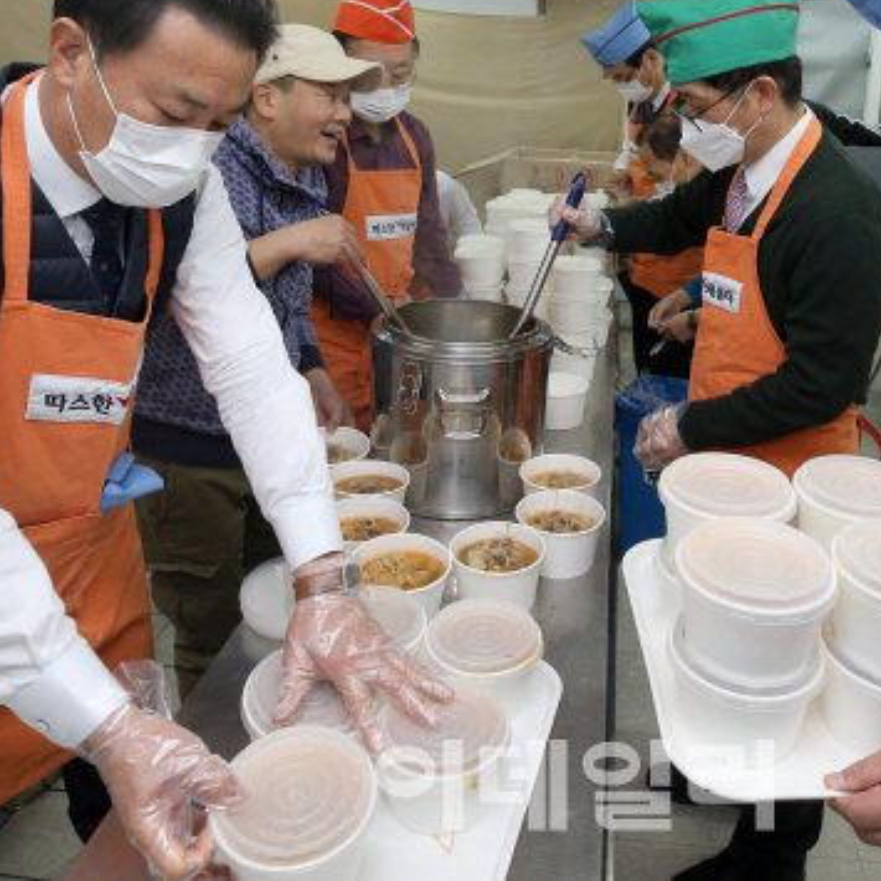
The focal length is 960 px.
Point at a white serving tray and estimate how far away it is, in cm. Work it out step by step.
Location: (715, 768)
Edge pixels: (624, 567), (840, 795)
Span in pixels = sqrt((840 - 624)^2 + (795 - 567)^2) = 314 px
True span ≈ 28.0 cm
Distance = focal length * true span / span in pixels = 960 * 28.0 / 314 = 85.6 cm
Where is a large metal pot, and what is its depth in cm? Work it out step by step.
Location: (460, 403)
Edge pixels: (455, 517), (462, 301)
Span in pixels = sqrt((462 - 455)^2 + (517 - 301)^2) = 216 px
True span ≈ 31.0 cm
Distance = focal length * true span / span in pixels = 960 * 31.0 / 216 = 137.8 cm
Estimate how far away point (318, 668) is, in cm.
94.5
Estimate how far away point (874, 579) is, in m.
0.822
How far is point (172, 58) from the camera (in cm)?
92.5
